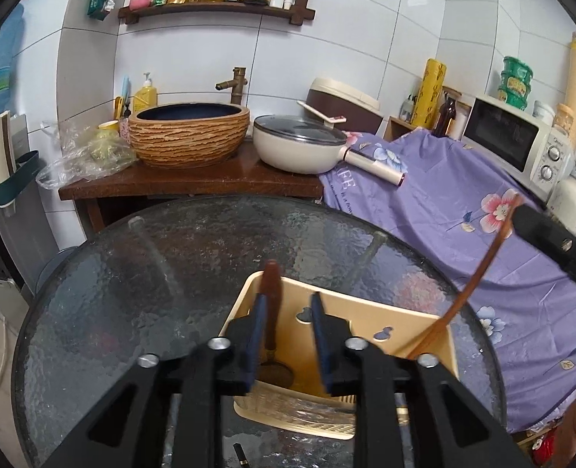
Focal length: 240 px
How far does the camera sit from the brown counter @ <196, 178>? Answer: 56 cm
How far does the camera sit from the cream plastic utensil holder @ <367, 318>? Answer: 15 cm
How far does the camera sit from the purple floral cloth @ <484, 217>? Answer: 55 cm
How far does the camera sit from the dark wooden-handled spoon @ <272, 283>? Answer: 13 cm
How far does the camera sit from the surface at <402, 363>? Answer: 7 cm
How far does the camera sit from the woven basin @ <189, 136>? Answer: 51 cm
